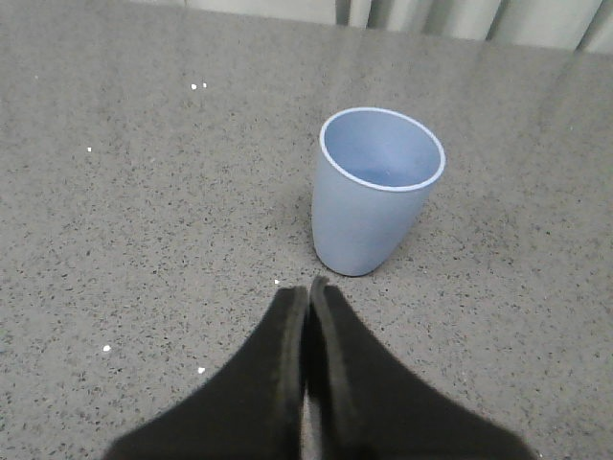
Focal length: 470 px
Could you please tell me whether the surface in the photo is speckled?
Yes, it is speckled.

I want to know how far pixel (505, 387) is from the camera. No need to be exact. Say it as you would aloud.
Thirty centimetres

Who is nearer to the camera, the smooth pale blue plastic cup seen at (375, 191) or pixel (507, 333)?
The smooth pale blue plastic cup seen at (375, 191)

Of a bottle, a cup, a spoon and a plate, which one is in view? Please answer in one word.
Cup

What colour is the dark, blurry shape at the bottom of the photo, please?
Black

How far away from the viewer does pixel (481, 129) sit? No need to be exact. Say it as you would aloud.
Fifty centimetres

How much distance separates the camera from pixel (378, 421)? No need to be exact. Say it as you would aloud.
Six centimetres

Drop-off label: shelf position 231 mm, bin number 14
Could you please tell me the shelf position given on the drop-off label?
231 mm

